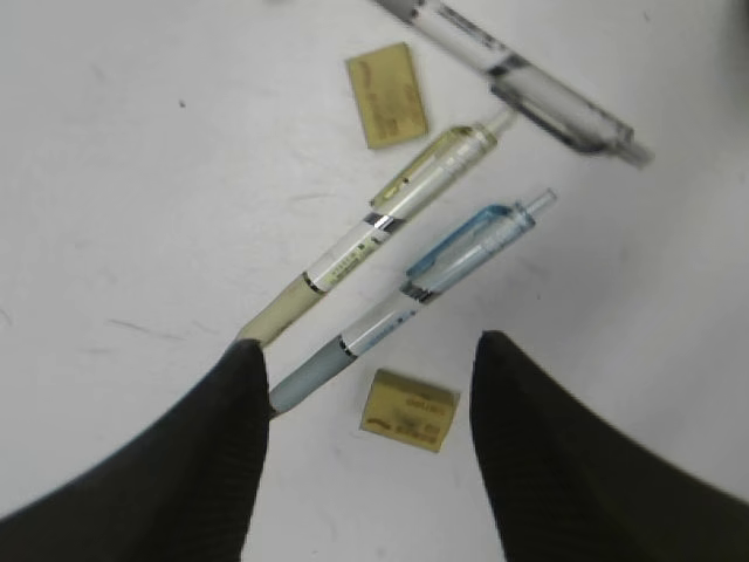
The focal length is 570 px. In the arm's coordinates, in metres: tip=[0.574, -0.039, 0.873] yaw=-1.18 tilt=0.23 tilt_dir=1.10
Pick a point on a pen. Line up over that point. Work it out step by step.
Pen: pixel (589, 129)
Spot straight below the gripper: (405, 263)
Error right in the image ≈ 0.060 m
Error up in the image ≈ 0.049 m
Image right, in the arm's axes = (cos(yaw), sin(yaw)) = (cos(-1.18), sin(-1.18)) = (0.381, -0.925)
Image up, in the arm's axes = (-sin(yaw), cos(yaw)) = (0.925, 0.381)
Move = error right · image right + error up · image up = 0.060 · (0.381, -0.925) + 0.049 · (0.925, 0.381) = (0.068, -0.037) m
Target = tip + move = (0.574, -0.039) + (0.068, -0.037) = (0.642, -0.076) m
Length of the move = √(0.068² + (-0.037)²) = 0.077 m
Lined up to begin with (within 0.02 m)? 0.077 ≥ 0.02, so no
